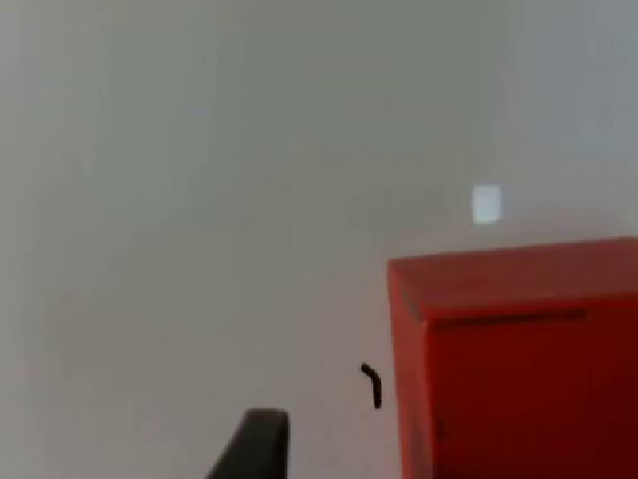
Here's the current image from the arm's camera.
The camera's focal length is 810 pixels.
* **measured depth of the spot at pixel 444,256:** 6 in
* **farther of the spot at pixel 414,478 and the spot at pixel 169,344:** the spot at pixel 169,344
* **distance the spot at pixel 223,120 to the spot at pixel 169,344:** 2 in
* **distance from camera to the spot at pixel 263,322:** 6 in
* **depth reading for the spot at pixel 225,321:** 6 in
